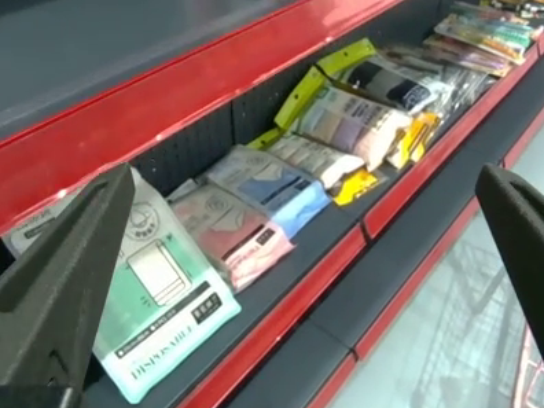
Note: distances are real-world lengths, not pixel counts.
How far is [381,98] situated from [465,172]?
2.084ft

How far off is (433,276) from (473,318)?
14.4 centimetres

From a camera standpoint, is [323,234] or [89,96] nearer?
[89,96]

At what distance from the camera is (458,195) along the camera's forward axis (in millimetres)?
1276

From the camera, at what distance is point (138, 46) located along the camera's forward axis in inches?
10.84

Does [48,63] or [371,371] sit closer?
[48,63]

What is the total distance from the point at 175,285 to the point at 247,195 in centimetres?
20.8

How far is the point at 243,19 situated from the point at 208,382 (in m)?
0.439

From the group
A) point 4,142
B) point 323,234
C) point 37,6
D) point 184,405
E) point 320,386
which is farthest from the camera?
point 320,386

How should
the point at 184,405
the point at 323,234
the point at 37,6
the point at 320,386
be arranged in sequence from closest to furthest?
the point at 37,6 → the point at 184,405 → the point at 323,234 → the point at 320,386

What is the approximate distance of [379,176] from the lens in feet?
2.627

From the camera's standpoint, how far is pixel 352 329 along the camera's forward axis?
1.021m

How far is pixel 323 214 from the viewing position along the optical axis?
739 mm

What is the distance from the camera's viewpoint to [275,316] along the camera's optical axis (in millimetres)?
632

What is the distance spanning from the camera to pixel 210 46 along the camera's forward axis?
0.941 ft

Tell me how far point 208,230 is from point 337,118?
1.085 ft

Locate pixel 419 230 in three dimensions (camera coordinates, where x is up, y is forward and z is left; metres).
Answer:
(-0.070, 1.197, -0.392)

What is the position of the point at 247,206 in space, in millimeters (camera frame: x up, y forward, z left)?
(-5, 708, 37)

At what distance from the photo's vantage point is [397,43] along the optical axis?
3.612ft

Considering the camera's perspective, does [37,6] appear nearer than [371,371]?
Yes

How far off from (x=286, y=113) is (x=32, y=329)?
2.751 ft

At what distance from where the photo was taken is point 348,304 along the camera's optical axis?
105.7 centimetres

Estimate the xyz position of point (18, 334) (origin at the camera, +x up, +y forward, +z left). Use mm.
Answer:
(-23, 79, 44)
